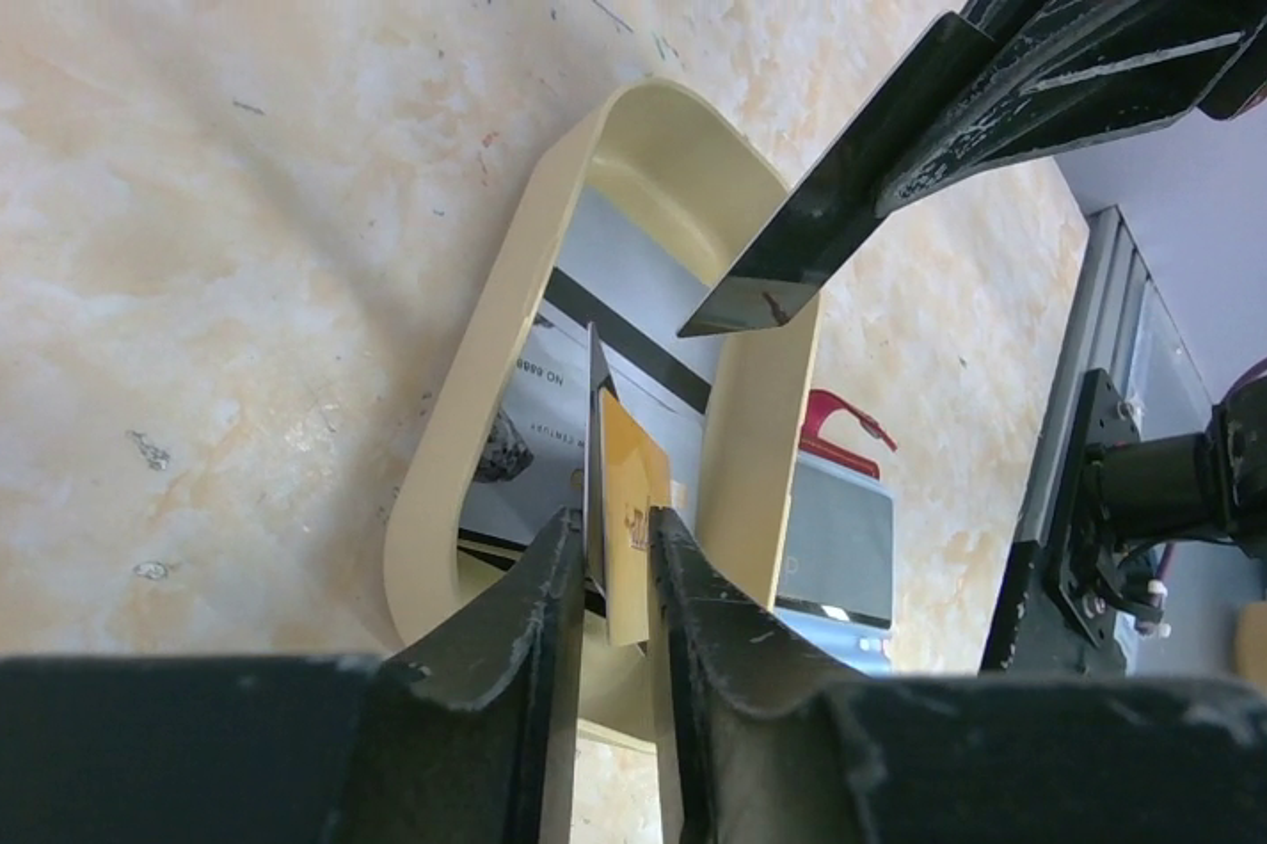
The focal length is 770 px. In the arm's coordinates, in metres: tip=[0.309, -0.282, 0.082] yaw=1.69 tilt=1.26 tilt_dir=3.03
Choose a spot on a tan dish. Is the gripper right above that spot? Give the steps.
Tan dish: at (656, 151)
Going straight down, the gripper lands at: (483, 560)
Offset right in the picture ≈ 0.052 m
Offset up in the picture ≈ 0.140 m
Picture right, in the arm's axes = (cos(yaw), sin(yaw)) = (cos(1.69), sin(1.69)) = (-0.119, 0.993)
Picture up, in the arm's axes = (-sin(yaw), cos(yaw)) = (-0.993, -0.119)
Move = offset right × picture right + offset up × picture up = 0.052 × (-0.119, 0.993) + 0.140 × (-0.993, -0.119) = (-0.145, 0.035) m
Goal = tip + move = (0.309, -0.282) + (-0.145, 0.035) = (0.164, -0.247) m
Distance to move = √((-0.145)² + 0.035²) = 0.149 m
Lined up (within 0.02 m)? 0.149 ≥ 0.02, so no
